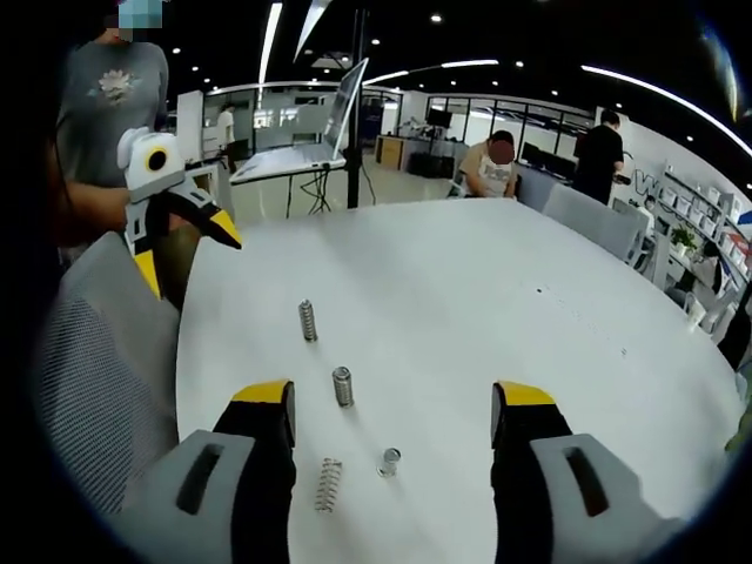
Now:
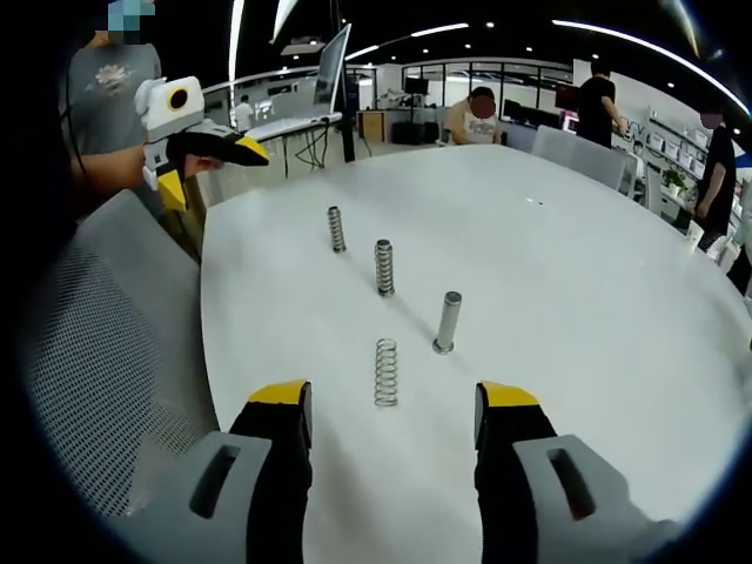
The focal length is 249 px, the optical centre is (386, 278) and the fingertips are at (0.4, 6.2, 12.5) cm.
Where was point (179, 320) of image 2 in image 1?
[157, 372]
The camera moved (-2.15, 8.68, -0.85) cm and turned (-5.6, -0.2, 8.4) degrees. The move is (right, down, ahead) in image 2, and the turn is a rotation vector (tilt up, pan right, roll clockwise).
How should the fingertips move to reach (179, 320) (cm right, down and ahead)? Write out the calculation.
Match in image 1: (157, 372)
Lens distortion: too large to triangulate
Depth by eye ≈ 20.5 cm
Right of the camera ≈ -23.3 cm
Down from the camera ≈ 4.8 cm
Offset = (right, down, depth) - fingertips = (-23.3, 4.8, 20.5) - (0.4, 6.2, 12.5) = (-23.7, -1.4, 8.0) cm
Between the fingers? no
